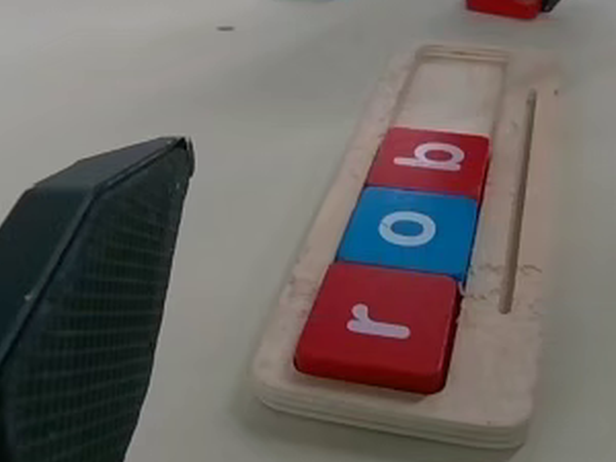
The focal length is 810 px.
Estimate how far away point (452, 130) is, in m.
0.29
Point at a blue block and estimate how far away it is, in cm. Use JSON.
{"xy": [413, 231], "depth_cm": 22.8}
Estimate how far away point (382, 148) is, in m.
0.27
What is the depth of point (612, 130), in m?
0.30
